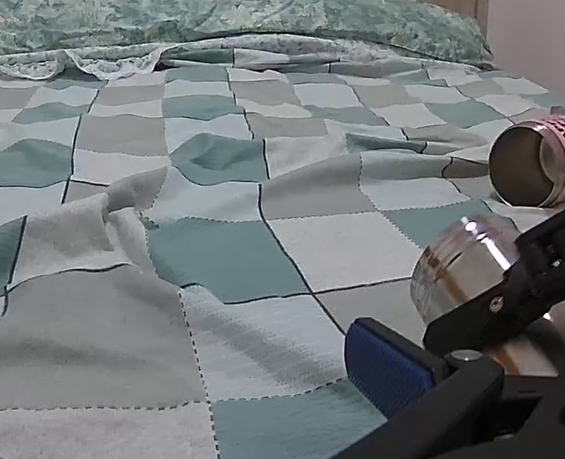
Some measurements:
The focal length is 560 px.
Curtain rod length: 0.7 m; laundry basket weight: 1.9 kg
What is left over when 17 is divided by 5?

The remainder is 2, since 5 goes into 17 three times to make 15.

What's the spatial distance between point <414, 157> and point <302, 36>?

57.6 cm.

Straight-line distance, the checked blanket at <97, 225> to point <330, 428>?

20.5 cm.

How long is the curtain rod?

0.7 m

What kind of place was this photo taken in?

It looks like a bedroom, with the camera looking across a bed.

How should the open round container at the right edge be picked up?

Grip it gently around its sides and keep the jaws clear of its open rim.

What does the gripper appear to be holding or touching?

A shiny, rounded container

